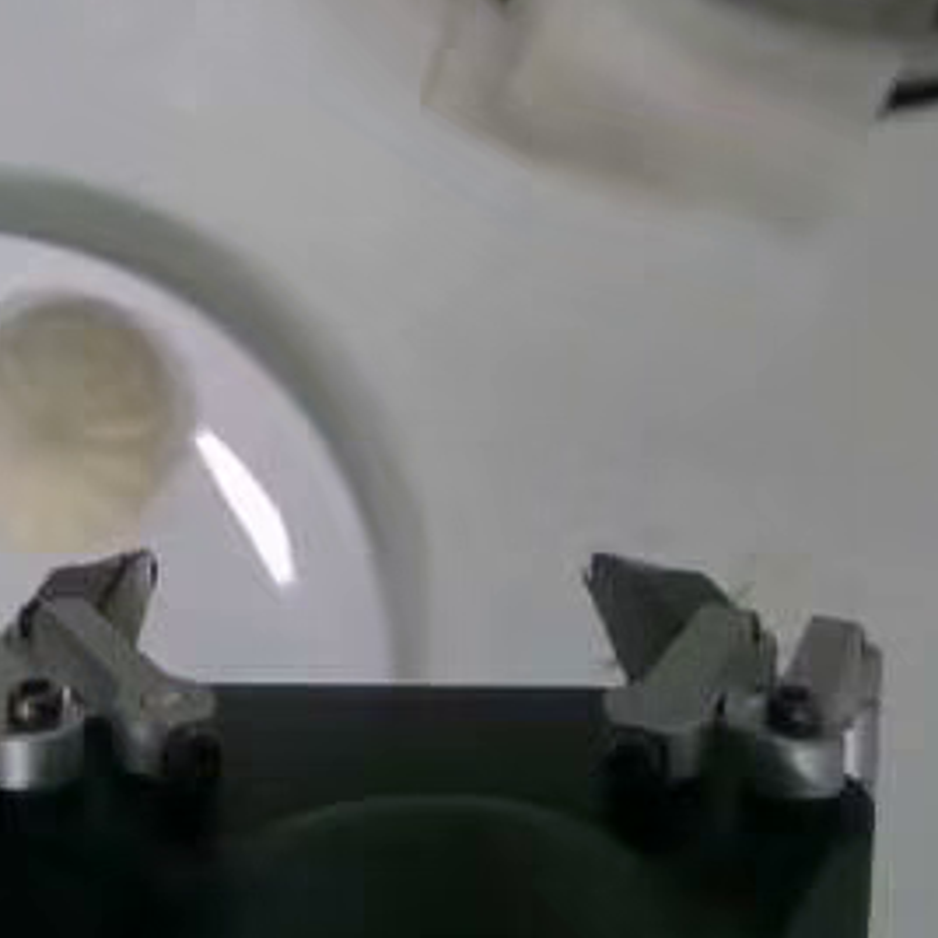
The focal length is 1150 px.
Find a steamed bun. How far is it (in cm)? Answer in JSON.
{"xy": [64, 435], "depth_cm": 38.1}
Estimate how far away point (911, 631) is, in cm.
46.1
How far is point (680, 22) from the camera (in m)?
0.241
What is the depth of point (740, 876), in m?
0.129
